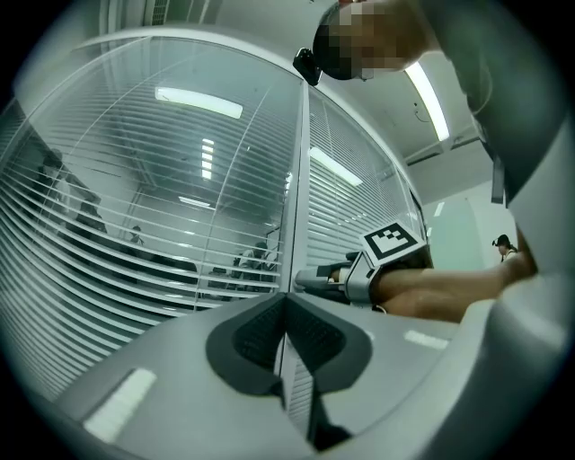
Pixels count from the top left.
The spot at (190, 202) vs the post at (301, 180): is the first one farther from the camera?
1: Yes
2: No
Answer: 2
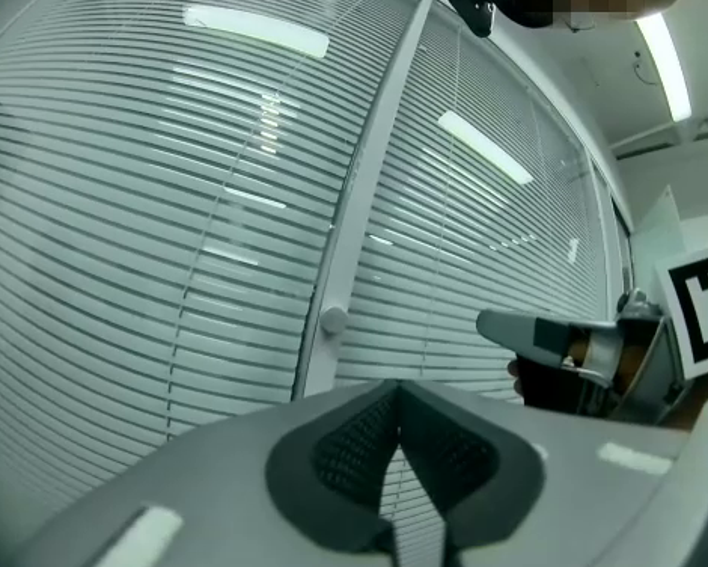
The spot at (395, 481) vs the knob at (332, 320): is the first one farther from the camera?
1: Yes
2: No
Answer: 1
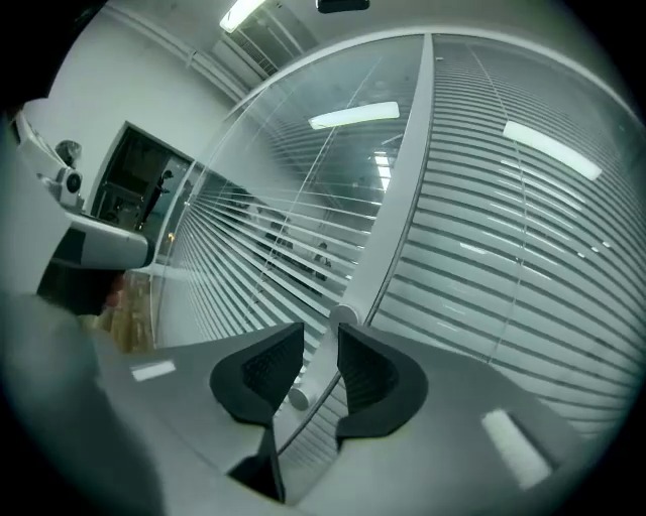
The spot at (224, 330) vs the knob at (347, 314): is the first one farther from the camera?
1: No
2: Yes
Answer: 2
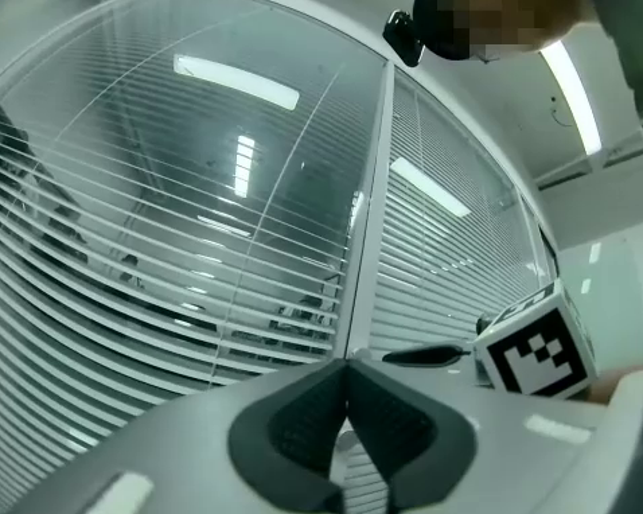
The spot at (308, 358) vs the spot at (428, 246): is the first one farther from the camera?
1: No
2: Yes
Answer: 1
